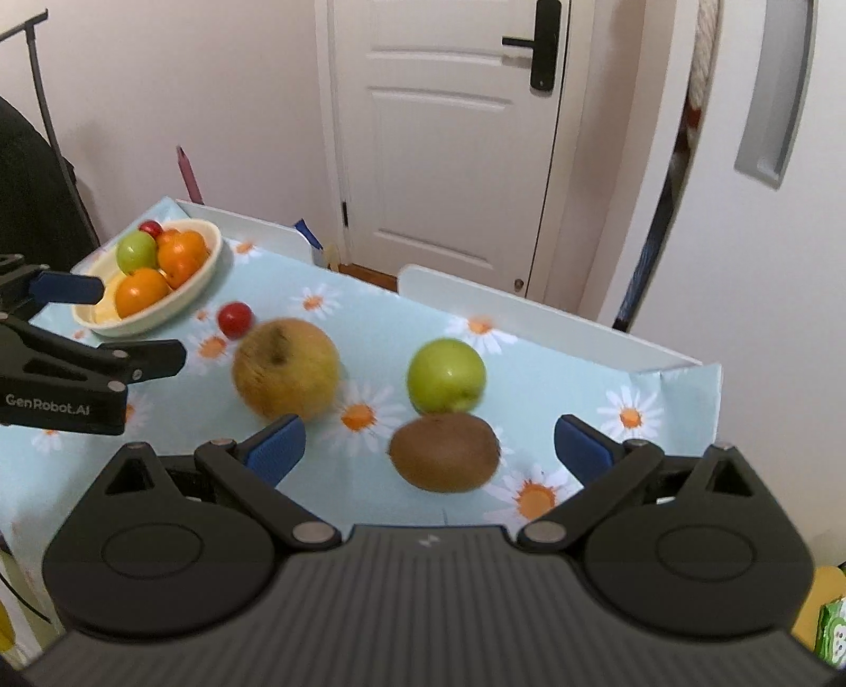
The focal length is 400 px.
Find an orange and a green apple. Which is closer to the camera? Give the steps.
Orange: at (145, 287), depth ≈ 30.5 cm
Green apple: at (448, 375), depth ≈ 24.7 cm
Compare the depths: 24.7 < 30.5
Answer: green apple
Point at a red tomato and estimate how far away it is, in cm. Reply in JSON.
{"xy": [236, 316], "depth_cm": 31.8}
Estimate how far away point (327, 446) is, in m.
0.255
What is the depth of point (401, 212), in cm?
141.7
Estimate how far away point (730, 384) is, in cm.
33.2
